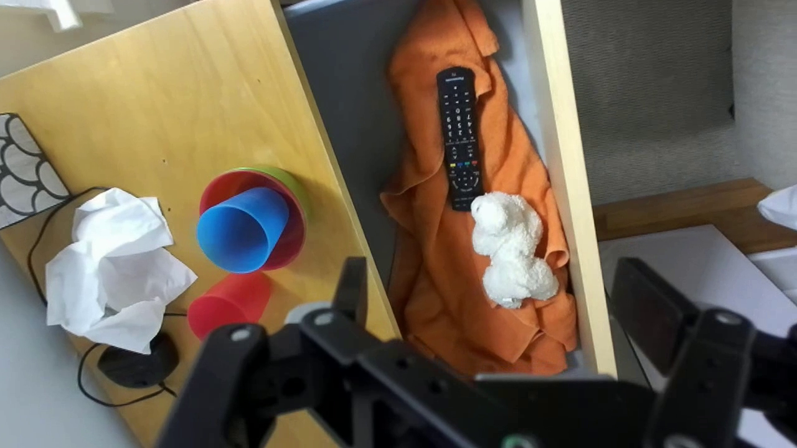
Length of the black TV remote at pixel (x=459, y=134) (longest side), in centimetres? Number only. 21.1
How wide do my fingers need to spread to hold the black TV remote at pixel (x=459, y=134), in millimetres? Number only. 50
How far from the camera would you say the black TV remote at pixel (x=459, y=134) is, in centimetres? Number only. 66.1
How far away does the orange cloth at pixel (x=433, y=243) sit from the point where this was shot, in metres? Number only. 0.733
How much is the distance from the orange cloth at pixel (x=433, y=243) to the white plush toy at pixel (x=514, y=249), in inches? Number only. 5.5
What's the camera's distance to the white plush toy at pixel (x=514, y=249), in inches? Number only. 25.5
